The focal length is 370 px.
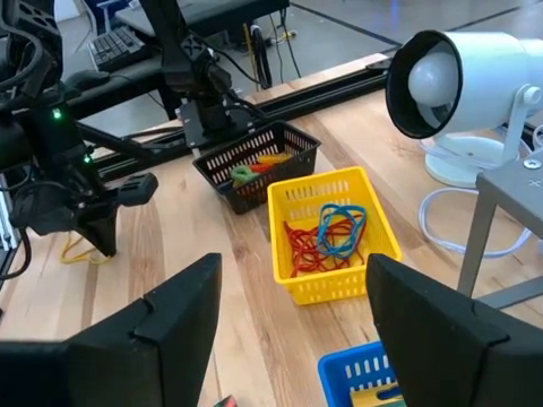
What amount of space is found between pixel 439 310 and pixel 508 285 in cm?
33.6

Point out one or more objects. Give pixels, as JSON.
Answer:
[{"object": "band", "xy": [76, 251]}]

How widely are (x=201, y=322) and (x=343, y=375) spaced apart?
22.2cm

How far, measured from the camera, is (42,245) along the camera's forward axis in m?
0.549

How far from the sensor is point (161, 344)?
2.34 inches

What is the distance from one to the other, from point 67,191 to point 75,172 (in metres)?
0.023

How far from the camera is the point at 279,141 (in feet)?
1.936

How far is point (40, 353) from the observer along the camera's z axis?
1.33 inches

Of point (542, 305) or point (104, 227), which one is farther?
point (104, 227)

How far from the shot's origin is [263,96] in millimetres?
796

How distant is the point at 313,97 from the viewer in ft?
2.356

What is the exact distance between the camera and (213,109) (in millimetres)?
644

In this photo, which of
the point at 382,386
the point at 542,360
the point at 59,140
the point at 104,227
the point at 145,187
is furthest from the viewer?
the point at 104,227

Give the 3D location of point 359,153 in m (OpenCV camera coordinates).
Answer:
(0.133, -0.077, 0.565)

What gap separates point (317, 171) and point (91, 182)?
1.011ft

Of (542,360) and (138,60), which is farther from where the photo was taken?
(138,60)

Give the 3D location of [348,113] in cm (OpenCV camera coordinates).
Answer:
(13.9, -16.2, 66.7)

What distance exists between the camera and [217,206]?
53.4 cm
